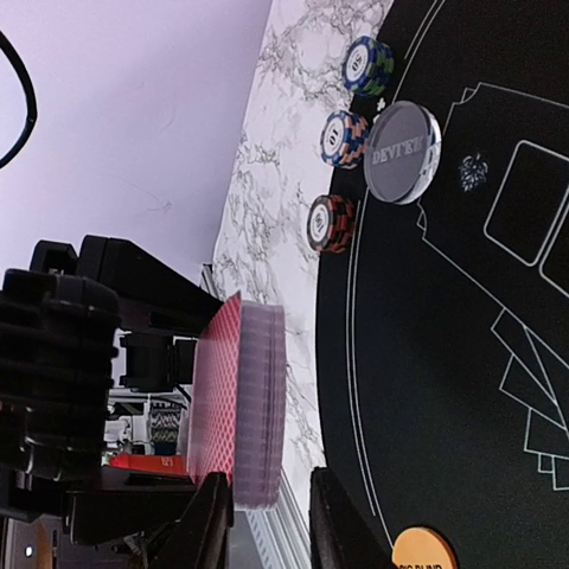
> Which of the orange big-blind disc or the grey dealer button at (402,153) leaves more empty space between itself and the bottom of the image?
the grey dealer button
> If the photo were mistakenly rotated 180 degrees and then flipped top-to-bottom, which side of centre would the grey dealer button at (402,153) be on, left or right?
left
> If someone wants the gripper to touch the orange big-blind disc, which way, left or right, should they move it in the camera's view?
right
